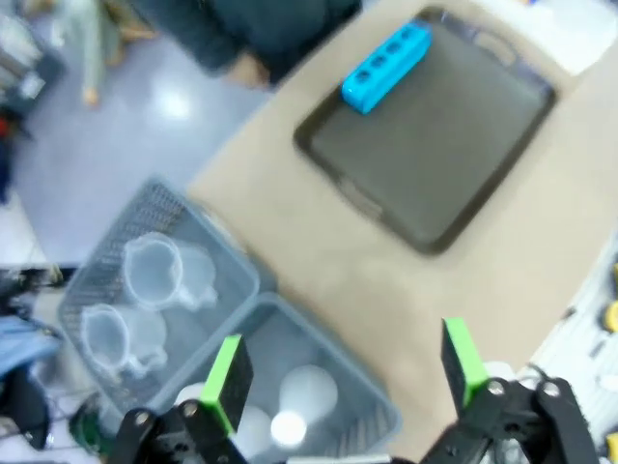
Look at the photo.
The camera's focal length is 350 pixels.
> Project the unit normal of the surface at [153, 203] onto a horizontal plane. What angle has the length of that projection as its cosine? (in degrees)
~0 degrees
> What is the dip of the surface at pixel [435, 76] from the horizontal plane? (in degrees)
~1 degree
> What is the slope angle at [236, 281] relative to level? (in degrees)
~1 degree
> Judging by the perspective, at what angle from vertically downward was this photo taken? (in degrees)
~13 degrees
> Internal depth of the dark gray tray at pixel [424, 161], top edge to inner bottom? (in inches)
~0.7in
